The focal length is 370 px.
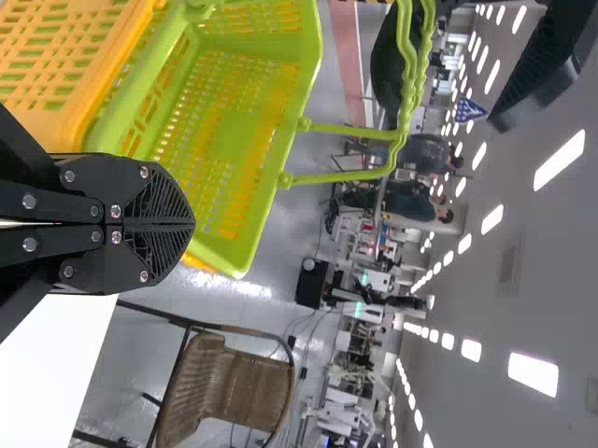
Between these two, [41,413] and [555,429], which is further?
[555,429]

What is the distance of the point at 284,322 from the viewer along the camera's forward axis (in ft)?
13.844

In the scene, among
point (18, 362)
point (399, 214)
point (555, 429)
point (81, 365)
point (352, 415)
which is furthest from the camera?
point (352, 415)

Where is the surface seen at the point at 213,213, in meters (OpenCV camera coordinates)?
(-0.111, -0.011, 0.456)

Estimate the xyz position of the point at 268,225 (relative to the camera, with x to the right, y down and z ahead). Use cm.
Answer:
(-29.5, 3.0, 316.3)

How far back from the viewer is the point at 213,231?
449 mm

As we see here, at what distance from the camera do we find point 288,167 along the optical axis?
3379 millimetres

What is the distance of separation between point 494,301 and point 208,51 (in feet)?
18.984

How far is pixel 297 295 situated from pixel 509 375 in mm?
2694

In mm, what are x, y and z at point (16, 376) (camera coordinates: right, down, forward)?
(-324, 176, 413)

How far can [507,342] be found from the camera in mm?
4566

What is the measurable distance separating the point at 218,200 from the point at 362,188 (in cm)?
550.9

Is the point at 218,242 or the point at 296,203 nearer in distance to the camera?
the point at 218,242

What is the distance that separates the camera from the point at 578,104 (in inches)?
162.04

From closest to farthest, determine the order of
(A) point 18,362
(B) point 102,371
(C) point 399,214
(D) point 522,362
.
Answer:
(A) point 18,362
(B) point 102,371
(D) point 522,362
(C) point 399,214

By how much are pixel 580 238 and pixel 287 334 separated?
323.5cm

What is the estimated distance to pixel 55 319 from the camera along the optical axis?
0.446m

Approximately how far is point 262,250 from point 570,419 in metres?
2.915

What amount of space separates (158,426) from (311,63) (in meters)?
1.346

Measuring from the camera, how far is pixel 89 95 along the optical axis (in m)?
0.231

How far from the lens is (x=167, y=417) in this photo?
1.323 metres

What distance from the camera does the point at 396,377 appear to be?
8.018 meters

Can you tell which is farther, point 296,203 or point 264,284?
point 296,203
